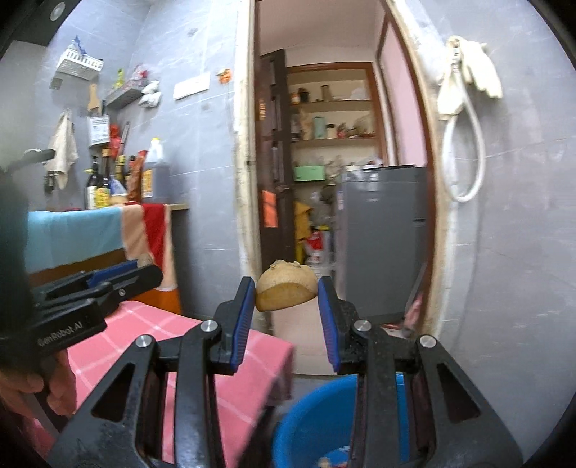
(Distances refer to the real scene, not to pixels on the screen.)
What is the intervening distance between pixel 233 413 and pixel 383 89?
2.203 metres

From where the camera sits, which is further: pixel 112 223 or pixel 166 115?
pixel 166 115

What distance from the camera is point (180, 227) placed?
801mm

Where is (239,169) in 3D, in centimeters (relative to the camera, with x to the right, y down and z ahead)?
(-15.4, -20.3, 73.2)

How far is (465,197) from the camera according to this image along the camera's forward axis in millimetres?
486

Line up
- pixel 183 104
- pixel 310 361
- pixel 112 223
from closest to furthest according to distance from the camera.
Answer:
pixel 112 223, pixel 183 104, pixel 310 361

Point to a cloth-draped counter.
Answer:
(90, 230)

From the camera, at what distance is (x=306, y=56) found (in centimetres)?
169.8

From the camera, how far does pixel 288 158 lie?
152.5cm

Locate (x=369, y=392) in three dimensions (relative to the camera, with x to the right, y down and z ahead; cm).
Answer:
(2.3, 4.4, 4.4)

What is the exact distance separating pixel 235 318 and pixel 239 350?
0.014 m

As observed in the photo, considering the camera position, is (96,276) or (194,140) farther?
(194,140)

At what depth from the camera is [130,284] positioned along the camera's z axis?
11.4 centimetres

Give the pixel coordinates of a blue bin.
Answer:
(317, 425)

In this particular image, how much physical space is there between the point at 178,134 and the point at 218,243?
0.469 metres

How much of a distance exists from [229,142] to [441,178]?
751 millimetres

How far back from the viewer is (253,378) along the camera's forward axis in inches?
9.75

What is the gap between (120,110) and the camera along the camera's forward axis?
2.716 ft

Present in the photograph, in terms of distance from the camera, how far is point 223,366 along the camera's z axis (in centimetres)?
6.2
